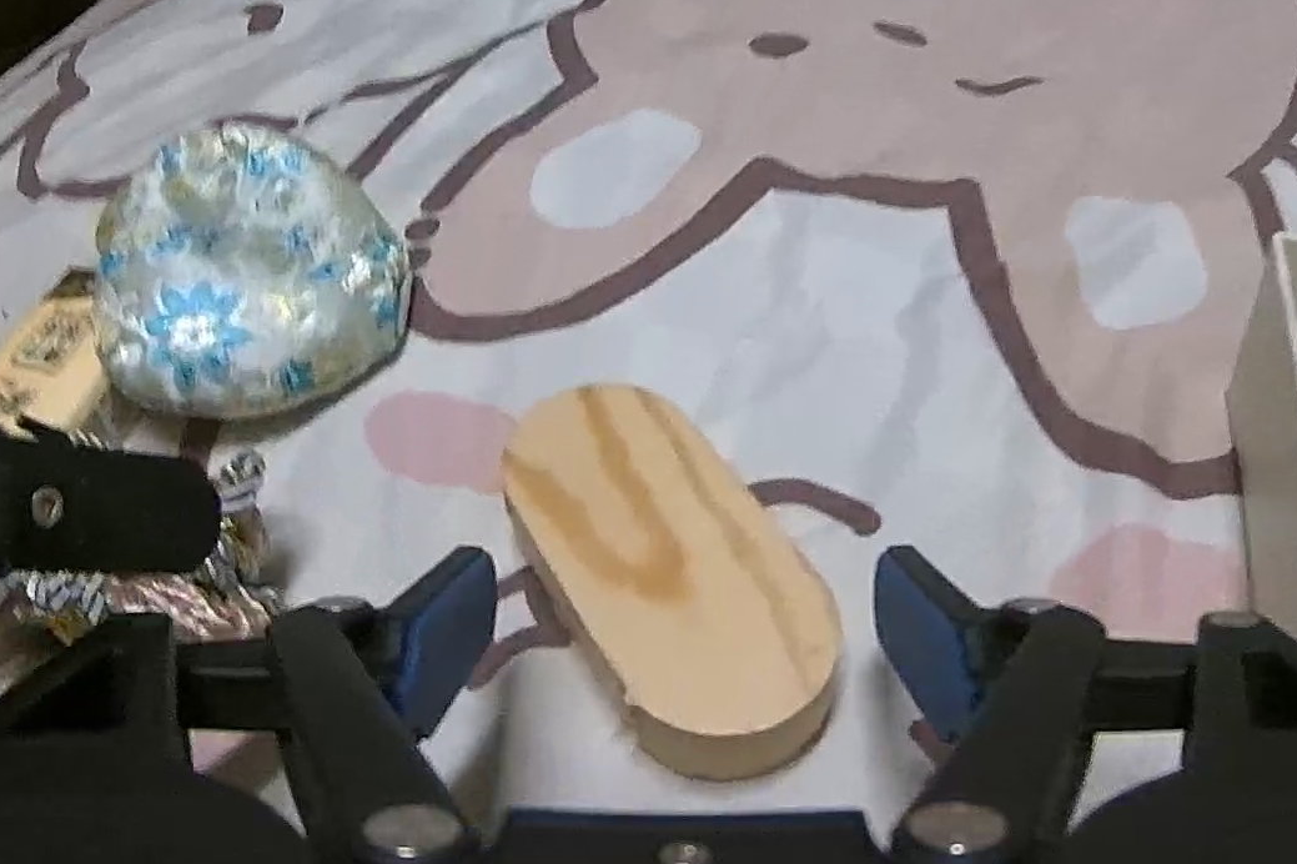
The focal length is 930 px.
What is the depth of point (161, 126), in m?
0.357
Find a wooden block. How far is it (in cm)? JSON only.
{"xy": [675, 579], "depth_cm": 17.2}
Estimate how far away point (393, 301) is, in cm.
24.2
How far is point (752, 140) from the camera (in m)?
0.304
